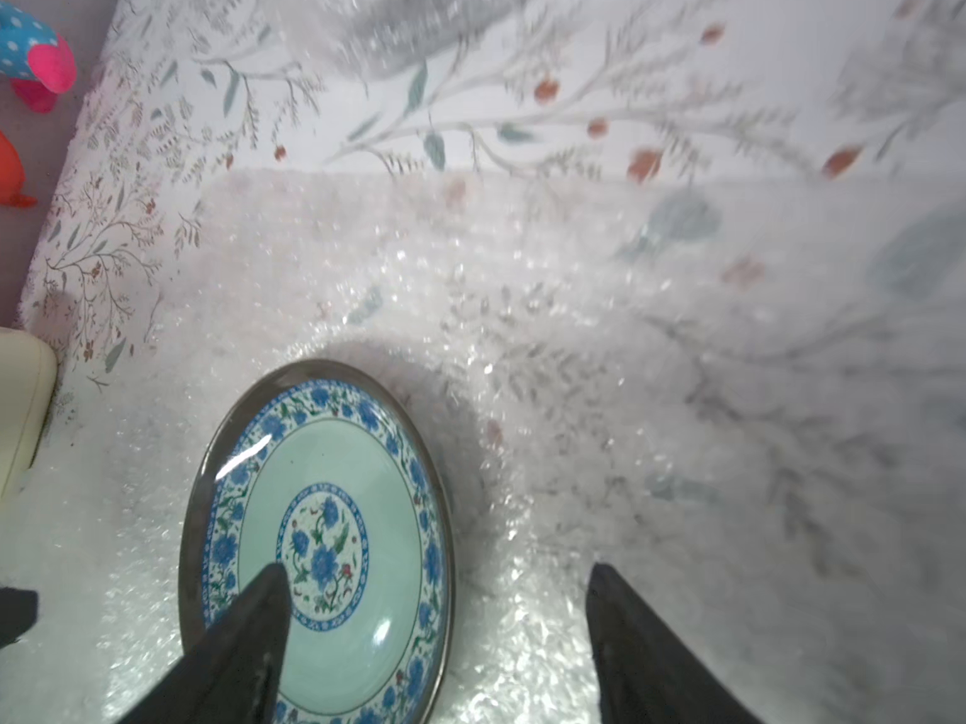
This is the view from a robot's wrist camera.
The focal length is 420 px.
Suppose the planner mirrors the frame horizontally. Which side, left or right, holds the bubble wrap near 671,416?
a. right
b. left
b.
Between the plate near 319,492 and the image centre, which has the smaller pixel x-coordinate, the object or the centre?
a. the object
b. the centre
a.
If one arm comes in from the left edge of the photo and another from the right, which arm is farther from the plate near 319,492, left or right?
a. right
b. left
a.
